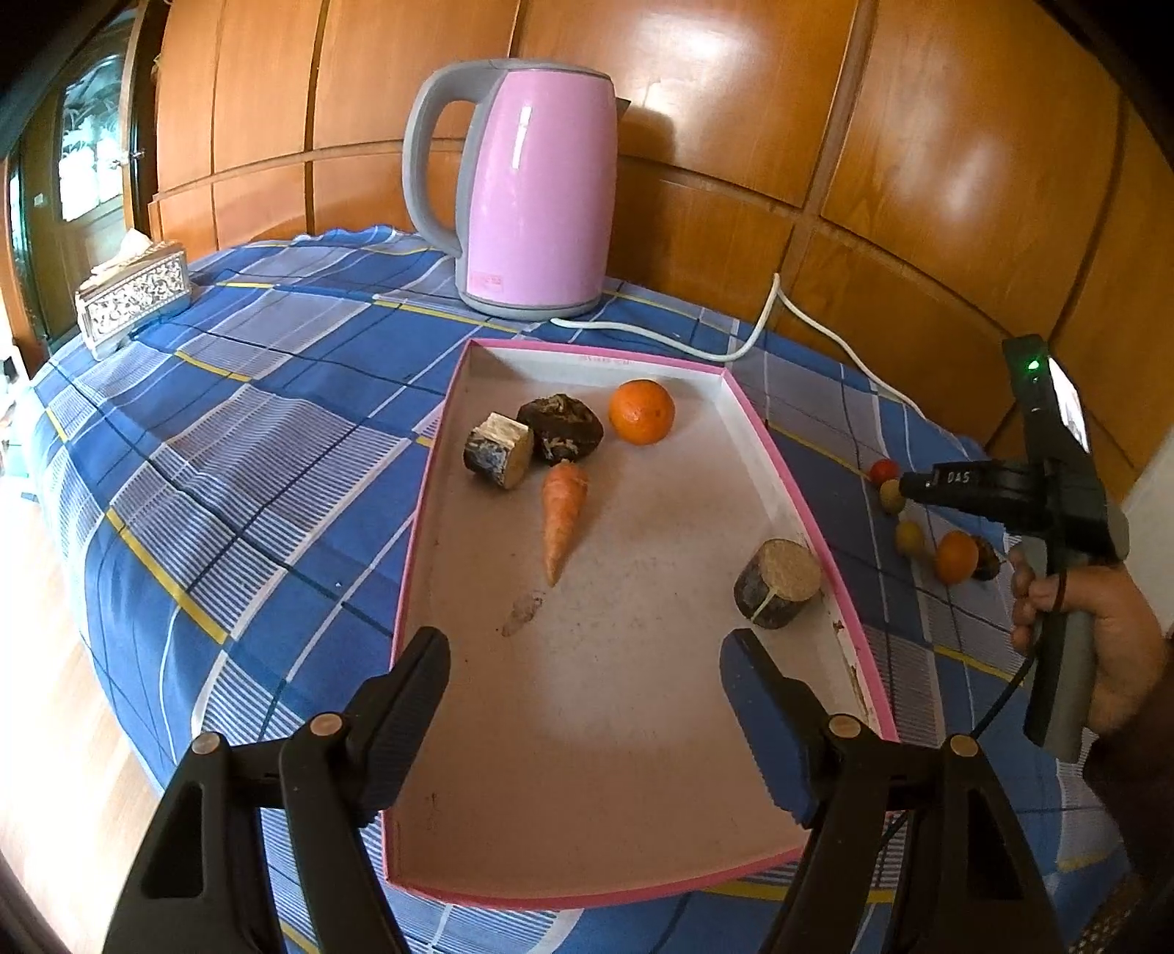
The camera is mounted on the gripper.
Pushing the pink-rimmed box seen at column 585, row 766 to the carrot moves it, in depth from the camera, farther
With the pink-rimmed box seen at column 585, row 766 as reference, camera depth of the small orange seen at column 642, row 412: farther.
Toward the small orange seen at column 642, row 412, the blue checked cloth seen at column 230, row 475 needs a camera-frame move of 23.8 centimeters to the right, 3.4 centimeters up and 4.4 centimeters forward.
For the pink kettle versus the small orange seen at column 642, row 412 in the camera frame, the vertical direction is up.
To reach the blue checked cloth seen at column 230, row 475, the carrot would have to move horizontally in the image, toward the left.
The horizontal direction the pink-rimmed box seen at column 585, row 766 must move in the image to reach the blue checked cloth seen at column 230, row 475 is left.
